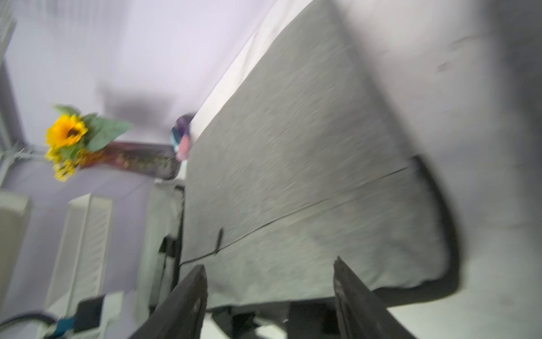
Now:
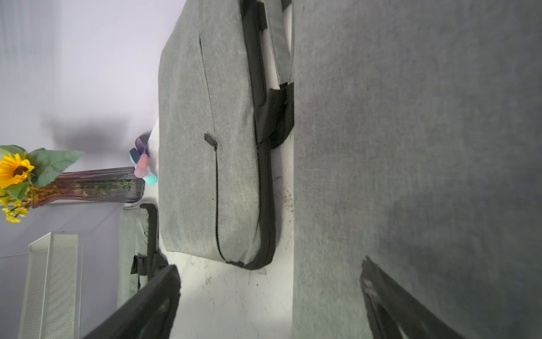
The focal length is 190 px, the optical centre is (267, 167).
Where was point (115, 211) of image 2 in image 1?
[145, 183]
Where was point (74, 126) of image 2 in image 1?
[125, 97]
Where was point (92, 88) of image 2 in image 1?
[149, 62]
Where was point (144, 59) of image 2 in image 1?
[203, 40]
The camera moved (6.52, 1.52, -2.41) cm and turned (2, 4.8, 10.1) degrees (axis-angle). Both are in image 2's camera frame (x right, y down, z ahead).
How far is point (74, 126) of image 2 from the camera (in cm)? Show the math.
In image 1: (125, 97)
Lens distortion: small
With the camera's turn undone = (125, 97) rotated by (-2, -4.8, -10.1) degrees = (90, 129)
Shift in x = 90 - 74 = 16 px
Pixels from centre = 90 - 267 = -177 px
Depth = (focal length × move right - pixels from centre × move ahead) / shift = (190 × 6.52 - (-177) × (-2.41)) / 16 = (1238.8 - 426.57) / 16 = 812.23 / 16 = 50.8 cm
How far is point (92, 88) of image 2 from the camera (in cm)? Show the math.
In image 1: (149, 62)
Lens distortion: small, but non-square pixels can throw off triangulation
Estimated depth ≈ 44.5 cm
